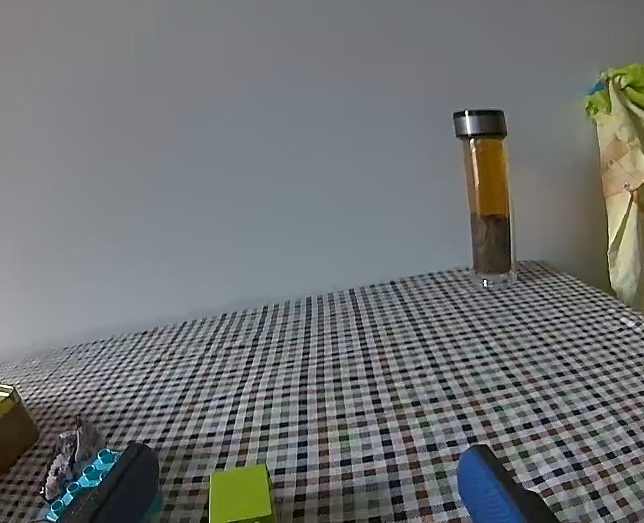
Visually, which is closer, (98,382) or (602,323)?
(602,323)

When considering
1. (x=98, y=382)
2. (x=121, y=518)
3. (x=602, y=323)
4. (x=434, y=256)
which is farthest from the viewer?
(x=434, y=256)

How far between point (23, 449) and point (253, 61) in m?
0.485

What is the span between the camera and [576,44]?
0.467 meters

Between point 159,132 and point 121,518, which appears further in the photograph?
point 159,132

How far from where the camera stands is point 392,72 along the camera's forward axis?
464 millimetres

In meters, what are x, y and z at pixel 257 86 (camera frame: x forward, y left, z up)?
(0.453, 0.075, 0.217)

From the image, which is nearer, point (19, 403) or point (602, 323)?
point (19, 403)

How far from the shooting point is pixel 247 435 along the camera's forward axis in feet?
0.833

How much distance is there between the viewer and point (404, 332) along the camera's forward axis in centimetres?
37.4

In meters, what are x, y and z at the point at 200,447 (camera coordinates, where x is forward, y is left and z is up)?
(0.246, 0.085, -0.127)

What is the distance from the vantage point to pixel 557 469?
0.173m

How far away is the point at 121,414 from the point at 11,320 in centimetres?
36.7

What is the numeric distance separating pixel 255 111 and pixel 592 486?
48.5 cm

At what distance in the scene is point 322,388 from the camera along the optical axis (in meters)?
0.300

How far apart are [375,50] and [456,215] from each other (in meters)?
0.241

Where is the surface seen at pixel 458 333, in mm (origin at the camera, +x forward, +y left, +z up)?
(356, -129, -64)

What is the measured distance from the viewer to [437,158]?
49.4 centimetres

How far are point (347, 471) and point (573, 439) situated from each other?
14.4cm

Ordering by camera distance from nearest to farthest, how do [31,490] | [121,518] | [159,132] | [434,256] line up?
1. [121,518]
2. [31,490]
3. [159,132]
4. [434,256]

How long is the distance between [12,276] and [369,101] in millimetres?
561

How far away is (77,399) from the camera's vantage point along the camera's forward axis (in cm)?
33.6

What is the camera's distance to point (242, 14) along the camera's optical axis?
42.8 centimetres
